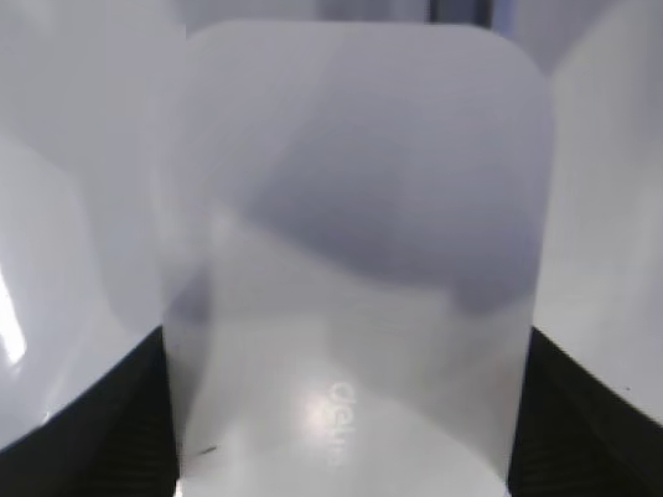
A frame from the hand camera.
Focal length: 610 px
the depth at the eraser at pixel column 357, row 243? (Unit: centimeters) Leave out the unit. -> 9.6
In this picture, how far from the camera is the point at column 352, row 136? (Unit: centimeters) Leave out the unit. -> 9.2
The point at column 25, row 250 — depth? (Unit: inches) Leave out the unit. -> 6.8
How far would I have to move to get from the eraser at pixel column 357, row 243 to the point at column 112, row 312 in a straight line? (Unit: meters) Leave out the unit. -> 0.113
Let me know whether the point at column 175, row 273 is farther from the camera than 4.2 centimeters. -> yep
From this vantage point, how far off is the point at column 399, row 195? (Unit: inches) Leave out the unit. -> 3.7
